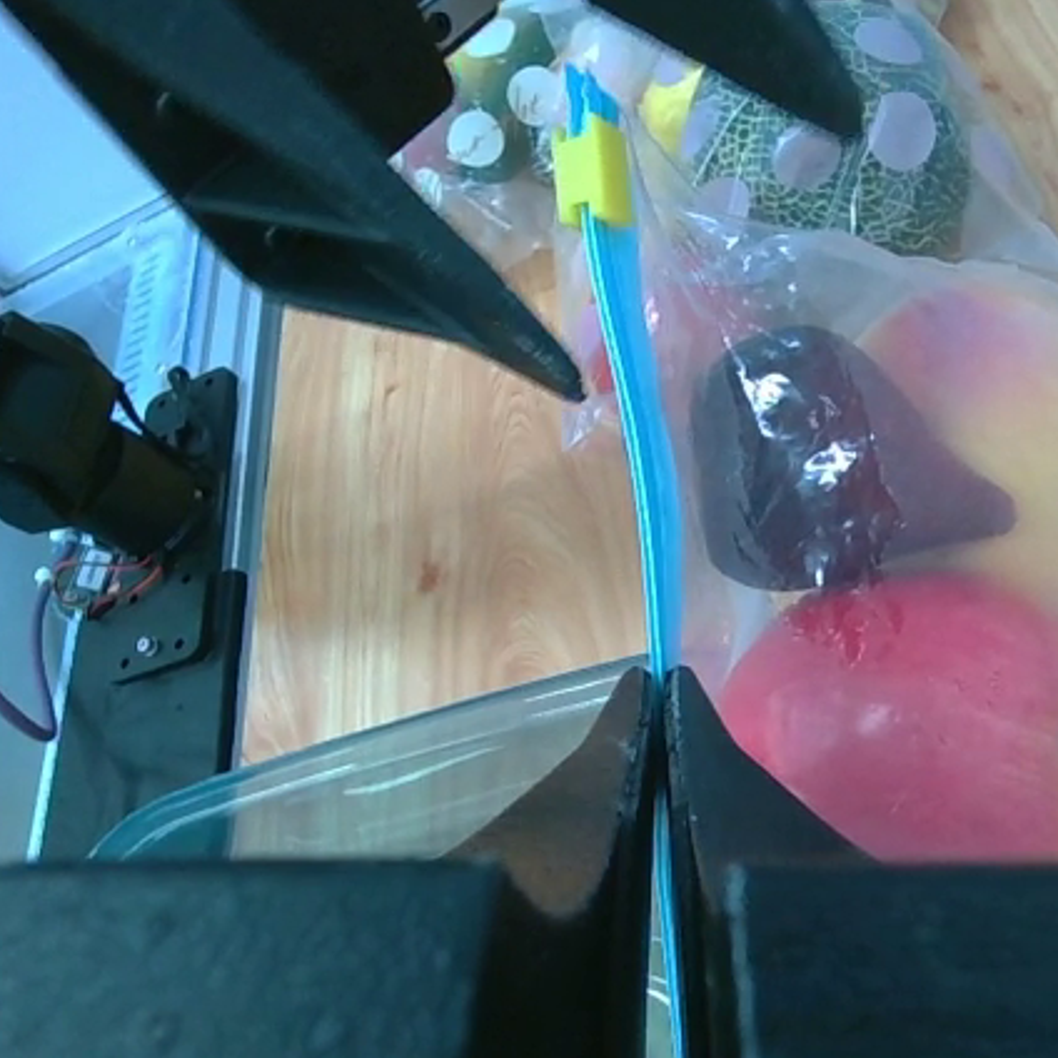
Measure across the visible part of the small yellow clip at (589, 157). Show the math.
Real span ≈ 1.3 cm
Edge pixels: (586, 123), (595, 215)
Apparent span = √((595 - 586)² + (215 - 123)²) = 92 px
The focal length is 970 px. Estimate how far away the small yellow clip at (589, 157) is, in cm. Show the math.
Depth = focal length × real span / apparent span = 970 × 1.3 / 92 = 13.7 cm
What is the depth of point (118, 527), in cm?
52.0
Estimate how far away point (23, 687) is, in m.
0.575
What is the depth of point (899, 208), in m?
0.345
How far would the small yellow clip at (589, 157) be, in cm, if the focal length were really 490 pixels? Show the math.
Depth = focal length × real span / apparent span = 490 × 1.3 / 92 = 6.9 cm
